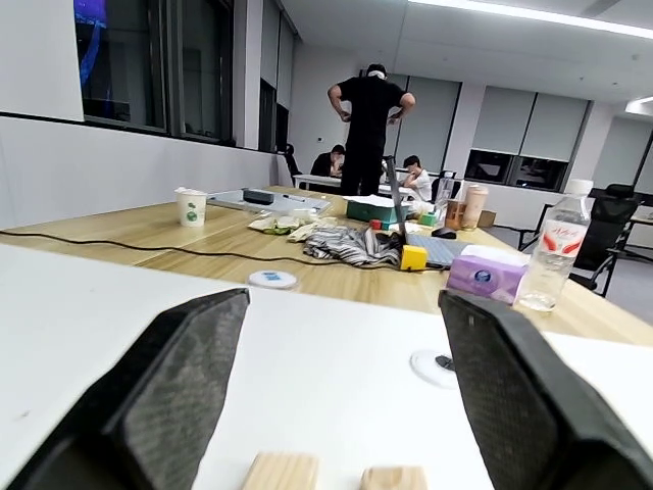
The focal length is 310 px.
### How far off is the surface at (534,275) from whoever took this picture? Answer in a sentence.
The z-distance from the camera to the surface at (534,275) is 54.0 centimetres.

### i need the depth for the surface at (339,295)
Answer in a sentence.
The surface at (339,295) sits 47.8 centimetres from the camera.

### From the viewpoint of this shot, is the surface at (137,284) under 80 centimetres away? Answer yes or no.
yes

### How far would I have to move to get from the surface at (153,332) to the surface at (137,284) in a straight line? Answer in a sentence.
The segment joining the surface at (153,332) and the surface at (137,284) has a length of 39.9 centimetres.

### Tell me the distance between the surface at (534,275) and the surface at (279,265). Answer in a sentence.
Between the surface at (534,275) and the surface at (279,265), the distance is 45.0 centimetres.

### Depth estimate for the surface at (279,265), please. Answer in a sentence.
The camera sees the surface at (279,265) at a depth of 56.2 centimetres.

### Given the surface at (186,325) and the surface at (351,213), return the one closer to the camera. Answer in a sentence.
When the surface at (186,325) and the surface at (351,213) are compared by distance to the camera, the closer is the surface at (186,325).

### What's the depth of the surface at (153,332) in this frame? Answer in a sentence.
Measured from the camera, the surface at (153,332) is 6.4 centimetres away.

